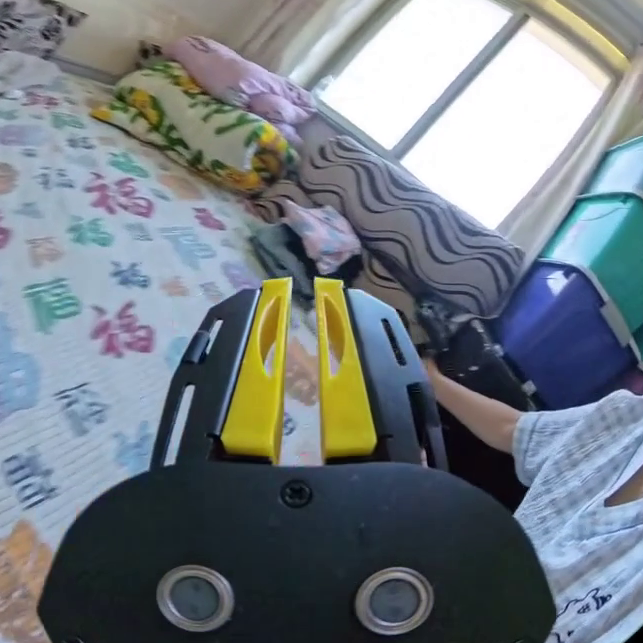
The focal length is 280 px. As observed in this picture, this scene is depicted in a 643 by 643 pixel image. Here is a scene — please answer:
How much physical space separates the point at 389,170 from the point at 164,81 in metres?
1.022

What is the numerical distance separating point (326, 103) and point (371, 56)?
43.2cm

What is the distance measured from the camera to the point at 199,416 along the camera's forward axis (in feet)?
0.226

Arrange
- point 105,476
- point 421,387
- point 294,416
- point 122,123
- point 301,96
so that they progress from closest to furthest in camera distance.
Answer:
point 421,387
point 105,476
point 294,416
point 122,123
point 301,96

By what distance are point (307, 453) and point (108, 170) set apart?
86.7 cm

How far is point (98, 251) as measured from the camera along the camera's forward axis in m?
0.426

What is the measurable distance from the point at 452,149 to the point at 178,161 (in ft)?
4.322

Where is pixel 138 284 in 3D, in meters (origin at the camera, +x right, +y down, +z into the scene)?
(-0.346, -0.060, 0.461)

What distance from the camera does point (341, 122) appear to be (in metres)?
1.229

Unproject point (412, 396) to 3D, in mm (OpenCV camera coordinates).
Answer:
(27, 22, 80)

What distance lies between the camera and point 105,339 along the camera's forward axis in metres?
0.357

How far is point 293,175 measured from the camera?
1.124 m

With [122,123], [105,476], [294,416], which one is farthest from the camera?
[122,123]

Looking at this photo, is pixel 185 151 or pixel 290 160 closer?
pixel 185 151

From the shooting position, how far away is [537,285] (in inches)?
29.72

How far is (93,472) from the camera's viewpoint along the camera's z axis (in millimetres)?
247

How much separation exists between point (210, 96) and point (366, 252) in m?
0.913

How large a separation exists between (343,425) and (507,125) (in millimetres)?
1682

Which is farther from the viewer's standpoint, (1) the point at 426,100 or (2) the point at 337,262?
(1) the point at 426,100

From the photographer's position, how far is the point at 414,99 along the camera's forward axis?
3.823ft

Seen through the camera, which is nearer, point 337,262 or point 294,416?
point 294,416

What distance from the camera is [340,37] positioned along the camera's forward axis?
3.580 feet

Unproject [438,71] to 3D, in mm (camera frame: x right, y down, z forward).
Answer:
(678, -1324, 1061)
